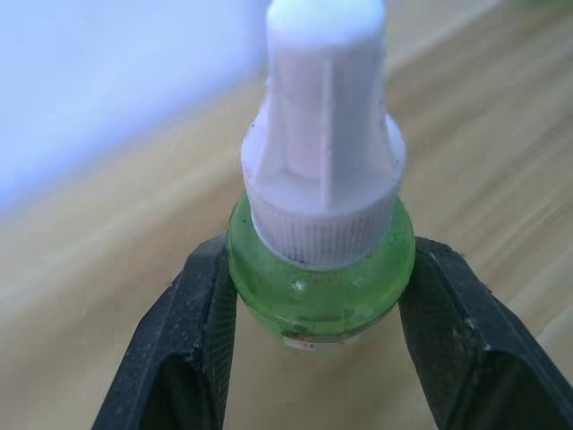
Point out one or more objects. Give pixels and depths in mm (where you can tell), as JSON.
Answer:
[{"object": "green bottle", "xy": [320, 278], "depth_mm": 68}, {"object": "white cap", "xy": [325, 134]}]

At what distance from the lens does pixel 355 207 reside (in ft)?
0.185

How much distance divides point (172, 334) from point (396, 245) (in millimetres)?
47

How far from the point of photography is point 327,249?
0.061 metres

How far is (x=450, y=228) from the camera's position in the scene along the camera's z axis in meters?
0.137

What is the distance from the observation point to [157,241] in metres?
0.152

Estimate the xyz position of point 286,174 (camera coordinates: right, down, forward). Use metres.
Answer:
(0.000, -0.006, 0.057)

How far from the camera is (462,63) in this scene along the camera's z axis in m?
0.189

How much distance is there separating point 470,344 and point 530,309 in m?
0.078

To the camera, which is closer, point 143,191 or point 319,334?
point 319,334

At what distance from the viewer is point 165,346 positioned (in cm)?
5.9

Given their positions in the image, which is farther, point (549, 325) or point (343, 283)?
point (549, 325)

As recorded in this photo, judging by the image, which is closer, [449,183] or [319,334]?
[319,334]

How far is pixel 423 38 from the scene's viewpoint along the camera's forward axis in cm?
20.5

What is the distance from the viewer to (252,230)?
7.3 centimetres

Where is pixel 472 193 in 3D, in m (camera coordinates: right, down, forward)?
(0.076, -0.008, 0.144)

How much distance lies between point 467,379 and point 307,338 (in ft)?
0.098

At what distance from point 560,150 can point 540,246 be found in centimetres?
5.1
